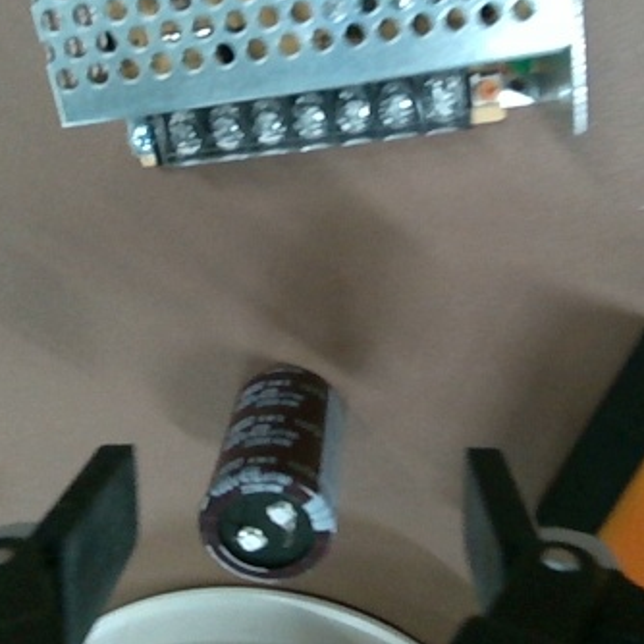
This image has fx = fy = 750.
Q: How long is the capacitor, measured along its longest visible side? I need it in cm.
A: 5.1
Q: how wide would u say the capacitor is
I need it in cm.
A: 2.7
